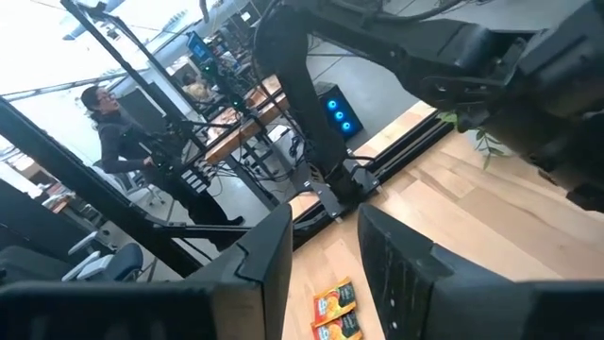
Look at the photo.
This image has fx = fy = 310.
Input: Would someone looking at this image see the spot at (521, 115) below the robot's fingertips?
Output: No
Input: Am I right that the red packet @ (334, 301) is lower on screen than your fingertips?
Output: Yes
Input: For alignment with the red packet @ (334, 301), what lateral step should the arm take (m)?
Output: Right 0.043 m
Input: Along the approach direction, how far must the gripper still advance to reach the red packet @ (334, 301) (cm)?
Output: 29.4 cm
